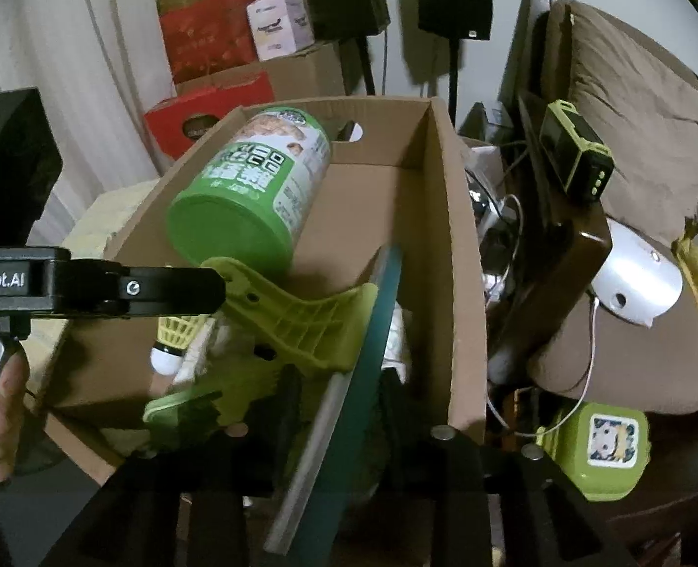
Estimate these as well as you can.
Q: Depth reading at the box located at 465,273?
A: 12.9 centimetres.
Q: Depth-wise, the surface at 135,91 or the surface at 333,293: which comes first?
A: The surface at 333,293.
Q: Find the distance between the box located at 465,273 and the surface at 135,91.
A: 82.0 centimetres.
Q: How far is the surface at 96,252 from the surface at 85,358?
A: 27.9 centimetres.
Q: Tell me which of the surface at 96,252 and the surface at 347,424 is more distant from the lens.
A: The surface at 96,252.
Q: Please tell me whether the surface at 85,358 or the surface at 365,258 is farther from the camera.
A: The surface at 365,258.
